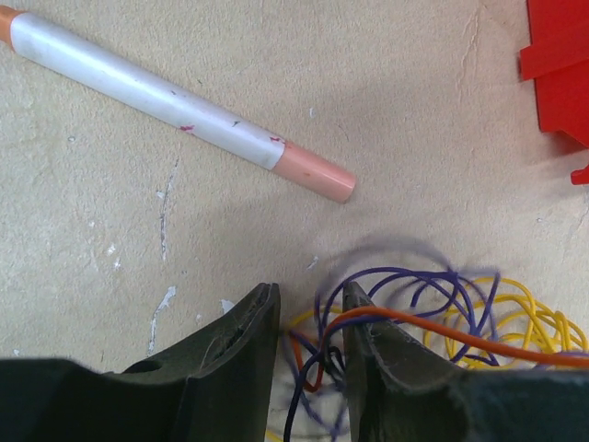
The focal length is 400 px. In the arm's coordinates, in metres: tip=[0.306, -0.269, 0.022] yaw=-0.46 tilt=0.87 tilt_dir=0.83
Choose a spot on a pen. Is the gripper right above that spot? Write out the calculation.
Pen: pixel (38, 39)
Spot straight below the gripper: (302, 287)
Offset right in the picture ≈ -0.085 m
Offset up in the picture ≈ 0.079 m
Picture right, in the arm's axes = (cos(yaw), sin(yaw)) = (cos(-0.46), sin(-0.46)) = (0.896, -0.444)
Picture up, in the arm's axes = (-sin(yaw), cos(yaw)) = (0.444, 0.896)
Move = offset right * picture right + offset up * picture up = -0.085 * (0.896, -0.444) + 0.079 * (0.444, 0.896) = (-0.041, 0.109) m
New position = tip + move = (0.306, -0.269) + (-0.041, 0.109) = (0.265, -0.160) m
Distance to move = sqrt((-0.041)^2 + 0.109^2) = 0.116 m
Lined up (within 0.02 m)? 0.116 >= 0.02, so no
